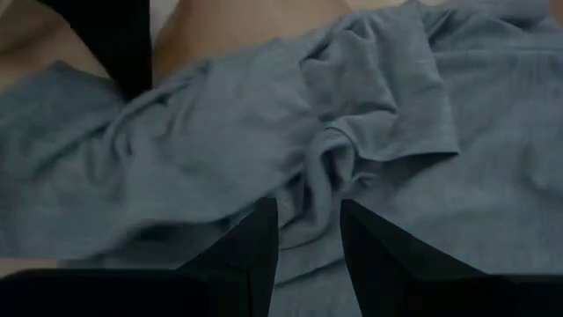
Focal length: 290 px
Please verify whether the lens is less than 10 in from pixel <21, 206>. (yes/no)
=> Yes
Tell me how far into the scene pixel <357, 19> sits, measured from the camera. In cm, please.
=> Roughly 21.6 cm from the viewpoint.
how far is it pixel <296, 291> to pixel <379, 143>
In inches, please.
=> Roughly 4.0 in.
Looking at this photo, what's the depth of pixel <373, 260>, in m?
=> Depth: 0.077 m.
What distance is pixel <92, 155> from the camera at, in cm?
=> Maybe 18.7 cm.
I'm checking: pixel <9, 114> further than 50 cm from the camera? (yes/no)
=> No
